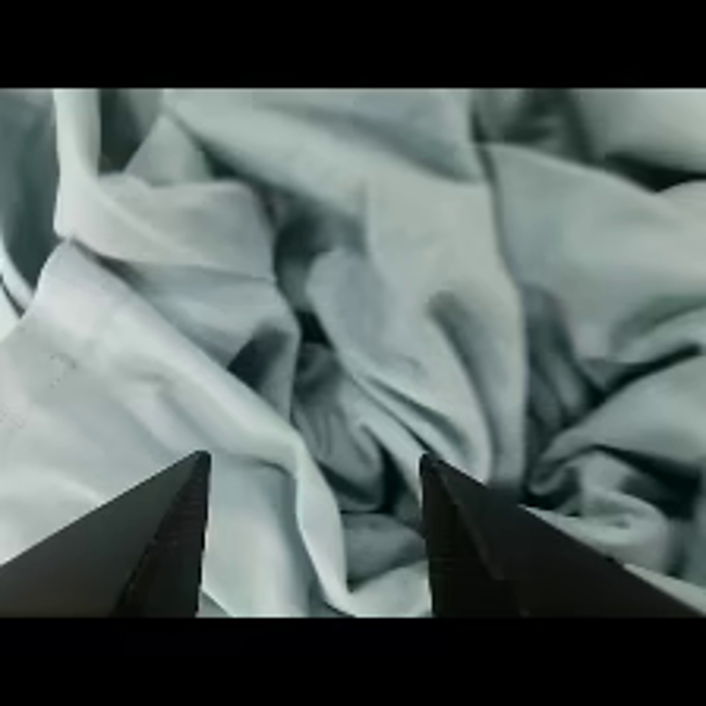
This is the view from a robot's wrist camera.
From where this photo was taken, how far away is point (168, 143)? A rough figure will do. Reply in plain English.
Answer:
About 23 cm.
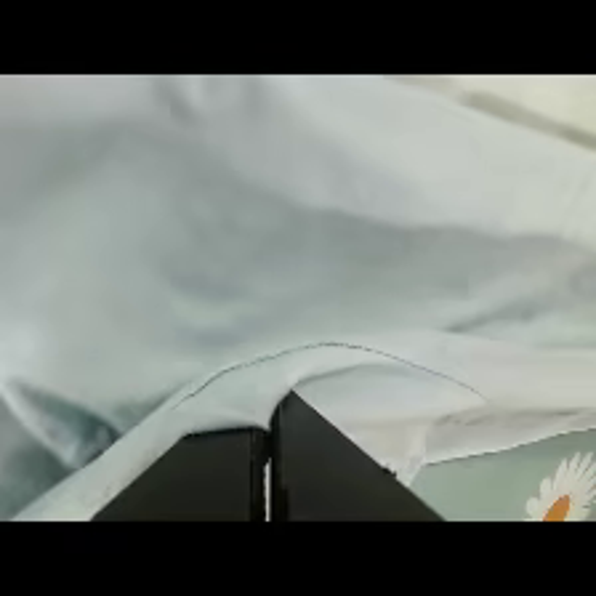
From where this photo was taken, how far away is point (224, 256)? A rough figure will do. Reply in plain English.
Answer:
About 25 cm.
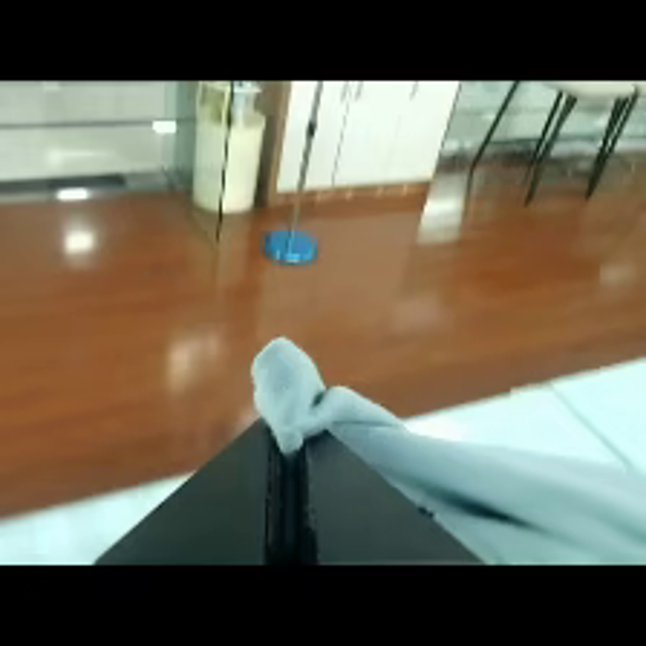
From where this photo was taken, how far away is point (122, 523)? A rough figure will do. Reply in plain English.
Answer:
About 87 cm.
